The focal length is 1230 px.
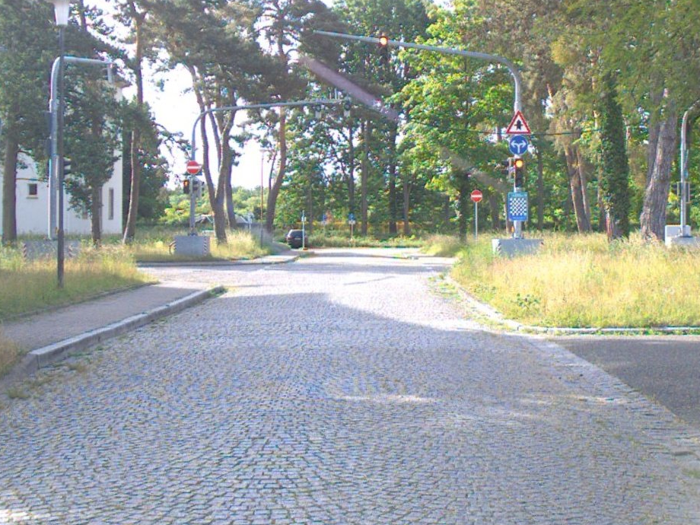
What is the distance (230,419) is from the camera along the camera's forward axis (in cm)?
985

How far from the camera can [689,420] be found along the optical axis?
10.3 m

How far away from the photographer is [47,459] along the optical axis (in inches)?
333

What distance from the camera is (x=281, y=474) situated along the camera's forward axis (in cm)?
765

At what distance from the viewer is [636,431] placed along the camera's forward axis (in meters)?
9.63

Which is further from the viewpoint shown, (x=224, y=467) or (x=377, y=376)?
(x=377, y=376)

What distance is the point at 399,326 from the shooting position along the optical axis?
1898 centimetres

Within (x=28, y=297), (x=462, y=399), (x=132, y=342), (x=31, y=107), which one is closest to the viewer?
(x=462, y=399)

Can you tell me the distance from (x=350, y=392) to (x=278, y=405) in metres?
1.02

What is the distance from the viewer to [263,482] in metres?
7.45

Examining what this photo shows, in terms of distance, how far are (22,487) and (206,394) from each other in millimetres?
3783

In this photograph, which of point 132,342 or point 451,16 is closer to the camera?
point 132,342

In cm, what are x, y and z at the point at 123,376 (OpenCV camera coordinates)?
(-235, 112, 1291)

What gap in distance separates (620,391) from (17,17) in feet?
145

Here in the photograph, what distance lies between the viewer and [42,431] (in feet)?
31.8

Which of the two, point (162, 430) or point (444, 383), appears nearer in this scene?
point (162, 430)

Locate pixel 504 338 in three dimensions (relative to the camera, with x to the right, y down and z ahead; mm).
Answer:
(2254, 1047, 17822)

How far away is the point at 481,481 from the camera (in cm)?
748

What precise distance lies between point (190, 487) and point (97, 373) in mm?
6179

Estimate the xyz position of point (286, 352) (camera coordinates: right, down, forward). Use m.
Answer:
(-0.76, 1.04, 14.94)

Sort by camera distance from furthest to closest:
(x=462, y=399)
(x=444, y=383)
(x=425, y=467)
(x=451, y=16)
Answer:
(x=451, y=16), (x=444, y=383), (x=462, y=399), (x=425, y=467)

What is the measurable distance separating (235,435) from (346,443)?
886 mm

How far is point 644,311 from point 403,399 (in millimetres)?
9238
